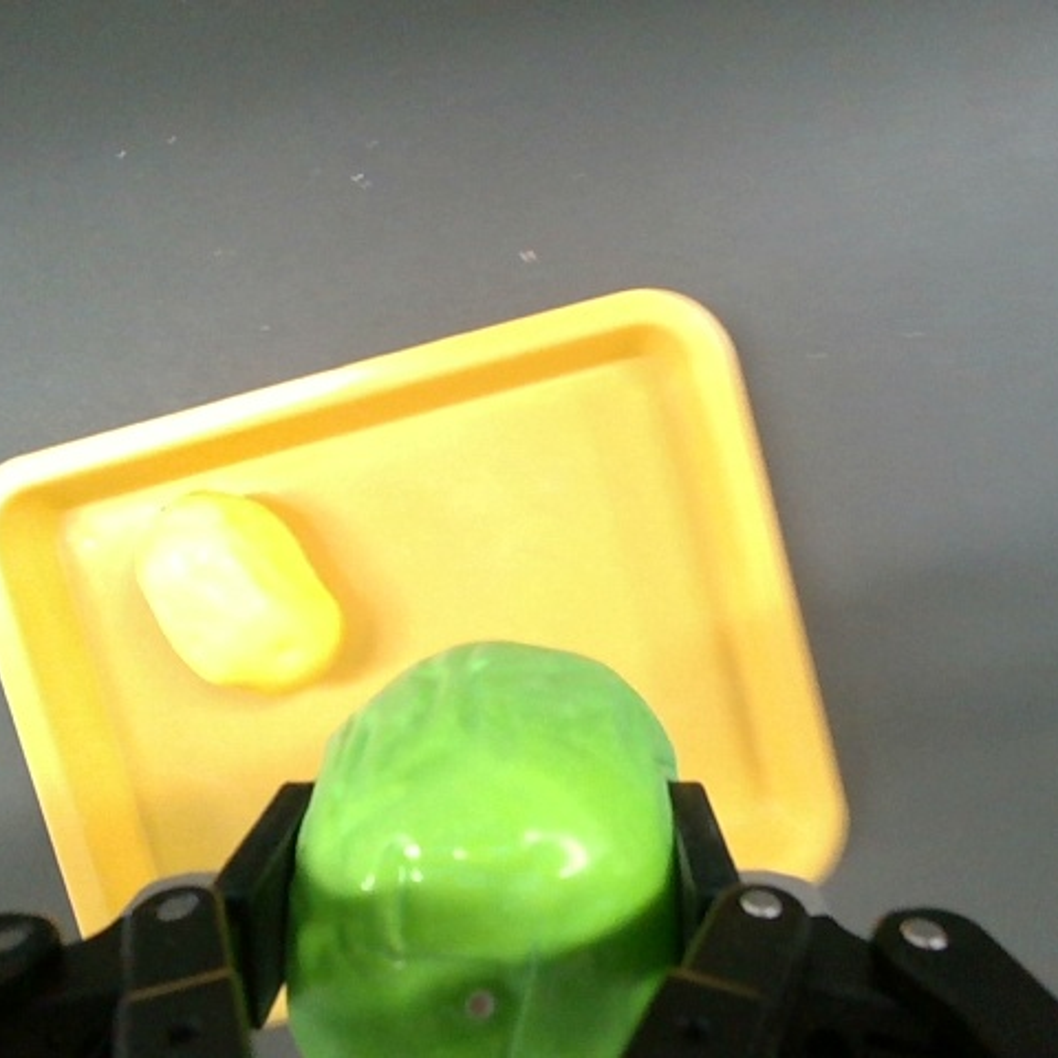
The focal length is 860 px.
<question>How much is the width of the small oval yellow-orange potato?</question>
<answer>5.9 centimeters</answer>
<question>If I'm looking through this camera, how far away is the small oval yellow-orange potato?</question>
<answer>The small oval yellow-orange potato sits about 32.2 centimeters away.</answer>
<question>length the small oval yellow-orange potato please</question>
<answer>Maybe 8.5 centimeters.</answer>
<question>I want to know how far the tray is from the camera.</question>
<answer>Somewhere near 36.8 centimeters.</answer>
